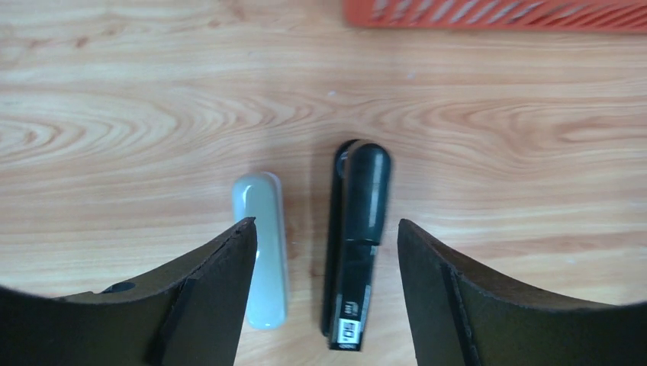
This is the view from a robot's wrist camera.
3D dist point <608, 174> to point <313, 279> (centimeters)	26.4
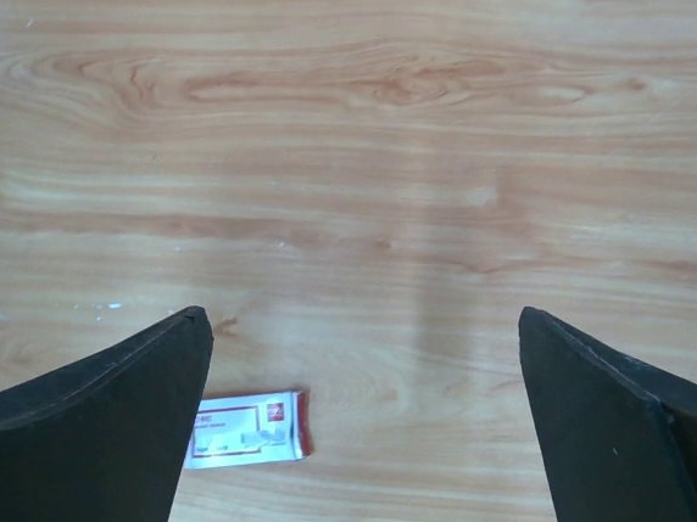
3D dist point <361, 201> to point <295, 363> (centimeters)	10.7
